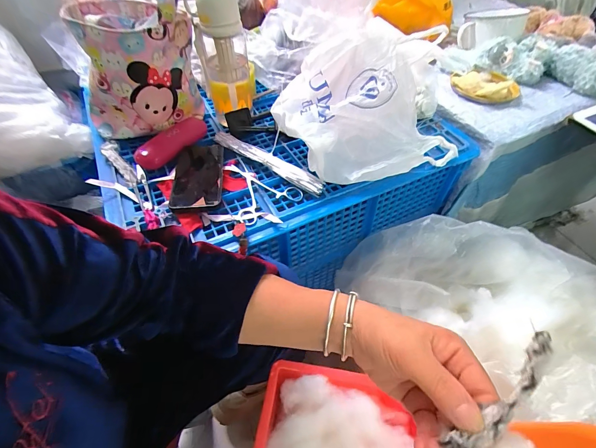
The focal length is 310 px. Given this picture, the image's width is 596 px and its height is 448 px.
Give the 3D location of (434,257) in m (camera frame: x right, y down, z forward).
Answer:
(0.234, 0.058, 0.535)

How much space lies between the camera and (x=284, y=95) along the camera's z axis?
0.556 metres

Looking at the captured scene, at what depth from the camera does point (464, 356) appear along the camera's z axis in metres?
0.235

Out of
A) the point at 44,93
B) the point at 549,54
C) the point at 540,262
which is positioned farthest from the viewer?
the point at 44,93

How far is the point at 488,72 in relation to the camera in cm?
72.8

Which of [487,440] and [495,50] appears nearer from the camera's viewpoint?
[487,440]

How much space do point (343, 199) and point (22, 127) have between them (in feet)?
2.408

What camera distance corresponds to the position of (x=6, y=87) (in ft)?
2.316

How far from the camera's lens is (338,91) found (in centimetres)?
51.0

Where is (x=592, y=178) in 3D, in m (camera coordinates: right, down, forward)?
(0.910, -0.139, 0.969)

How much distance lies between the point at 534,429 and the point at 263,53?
701 millimetres

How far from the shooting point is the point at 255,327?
326 millimetres

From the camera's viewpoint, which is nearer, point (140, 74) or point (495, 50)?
point (140, 74)

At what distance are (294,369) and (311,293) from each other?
18.0 cm

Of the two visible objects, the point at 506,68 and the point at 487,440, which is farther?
the point at 506,68

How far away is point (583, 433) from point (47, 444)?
0.467m

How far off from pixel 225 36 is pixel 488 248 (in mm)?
590

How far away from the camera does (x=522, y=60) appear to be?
729 millimetres

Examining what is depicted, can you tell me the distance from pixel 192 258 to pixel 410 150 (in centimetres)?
37.3

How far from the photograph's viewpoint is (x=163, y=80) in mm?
528

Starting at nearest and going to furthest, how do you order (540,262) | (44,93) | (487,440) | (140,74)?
(487,440), (140,74), (540,262), (44,93)

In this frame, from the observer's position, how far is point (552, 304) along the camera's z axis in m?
0.515

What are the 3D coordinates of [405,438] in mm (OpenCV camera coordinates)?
(143, 284, 413)
